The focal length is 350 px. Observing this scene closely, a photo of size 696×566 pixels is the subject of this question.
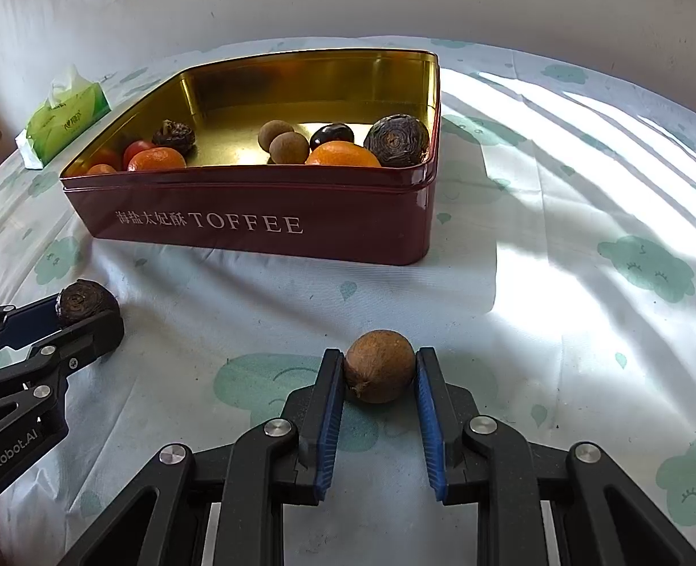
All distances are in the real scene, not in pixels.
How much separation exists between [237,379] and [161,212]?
97 mm

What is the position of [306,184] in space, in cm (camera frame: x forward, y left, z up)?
(13.4, 1.7, 3.8)

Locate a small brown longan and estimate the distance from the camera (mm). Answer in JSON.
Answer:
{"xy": [379, 365], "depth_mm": 108}

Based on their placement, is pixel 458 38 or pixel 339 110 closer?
pixel 339 110

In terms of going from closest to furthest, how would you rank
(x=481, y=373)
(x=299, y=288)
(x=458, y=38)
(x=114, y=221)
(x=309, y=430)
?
(x=309, y=430), (x=481, y=373), (x=299, y=288), (x=114, y=221), (x=458, y=38)

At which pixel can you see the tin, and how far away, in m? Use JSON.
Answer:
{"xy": [267, 225], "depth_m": 0.156}

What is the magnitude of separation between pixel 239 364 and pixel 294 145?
13.3 cm

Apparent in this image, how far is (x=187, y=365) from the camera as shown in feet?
0.449

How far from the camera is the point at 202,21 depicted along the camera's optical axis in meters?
0.575

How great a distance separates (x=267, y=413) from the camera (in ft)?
0.402

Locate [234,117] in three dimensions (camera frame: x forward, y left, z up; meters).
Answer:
(0.280, 0.105, 0.146)

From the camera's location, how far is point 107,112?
37.2cm

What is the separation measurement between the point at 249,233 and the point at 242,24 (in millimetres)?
673

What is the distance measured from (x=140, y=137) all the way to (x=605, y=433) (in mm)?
354

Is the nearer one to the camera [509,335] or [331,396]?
[331,396]

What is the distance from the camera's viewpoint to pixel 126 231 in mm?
184

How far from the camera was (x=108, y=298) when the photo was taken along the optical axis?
142 mm

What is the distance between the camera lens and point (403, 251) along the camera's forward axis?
0.501 feet

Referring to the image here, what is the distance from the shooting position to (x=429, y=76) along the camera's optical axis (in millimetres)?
232
